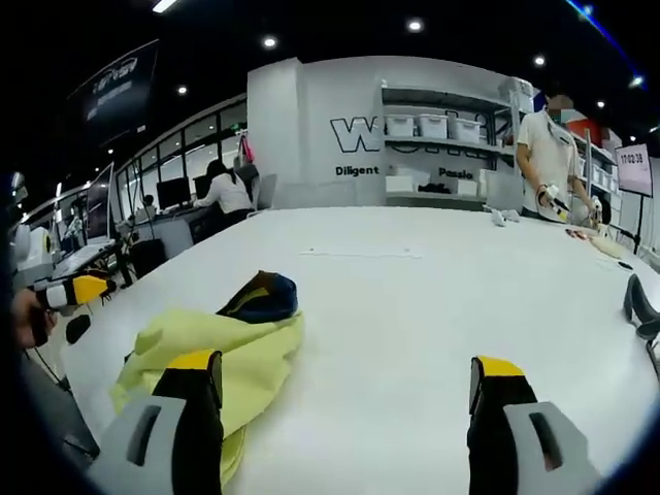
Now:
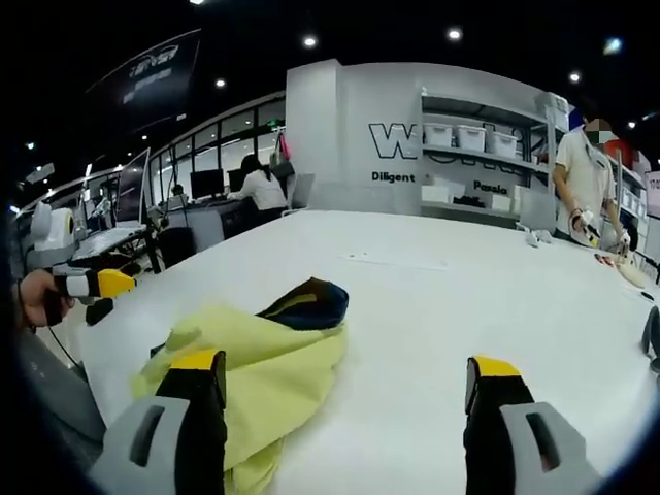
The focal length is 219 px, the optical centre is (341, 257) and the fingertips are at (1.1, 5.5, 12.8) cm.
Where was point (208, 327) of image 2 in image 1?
[169, 328]
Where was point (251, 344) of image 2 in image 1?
[209, 340]
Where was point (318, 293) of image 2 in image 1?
[267, 286]
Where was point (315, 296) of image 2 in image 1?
[265, 289]
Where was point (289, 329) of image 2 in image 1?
[245, 324]
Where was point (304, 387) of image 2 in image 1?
[259, 377]
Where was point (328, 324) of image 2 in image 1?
[281, 315]
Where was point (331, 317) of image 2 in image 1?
[283, 308]
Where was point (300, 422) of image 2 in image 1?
[259, 412]
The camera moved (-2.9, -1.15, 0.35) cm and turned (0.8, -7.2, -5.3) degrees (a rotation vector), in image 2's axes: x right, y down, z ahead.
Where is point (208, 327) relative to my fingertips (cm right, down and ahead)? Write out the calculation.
Match in image 1: (169, 328)
Lens distortion: large, but it has little effect on this depth
Without the rotation = (169, 328) rotated by (-0.8, 7.2, 5.3) degrees = (204, 312)
Disparity in y = 312 - 327 = -15 px
Pixels from centre = 312 - 257 = 55 px
Depth = (focal length × move down - pixels from centre × move ahead) / disparity = (219 × (-1.15) - 55 × 0.35) / (-15) = (-251.85 - 19.25) / (-15) = -271.1 / (-15) = 18.1 cm
Right of the camera ≈ -13.4 cm
Down from the camera ≈ 7.0 cm
From the fingertips = (right, down, depth) - fingertips = (-13.4, 7.0, 18.1) - (1.1, 5.5, 12.8) = (-14.5, 1.5, 5.3) cm
Would the fingertips close on that exact spot? no
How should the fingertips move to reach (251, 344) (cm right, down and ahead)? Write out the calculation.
Match in image 1: (209, 340)
Lens distortion: too large to triangulate
Depth by eye ≈ 19.7 cm
Right of the camera ≈ -9.3 cm
Down from the camera ≈ 8.9 cm
From the fingertips = (right, down, depth) - fingertips = (-9.3, 8.9, 19.7) - (1.1, 5.5, 12.8) = (-10.4, 3.4, 6.9) cm
Would the fingertips close on that exact spot? no
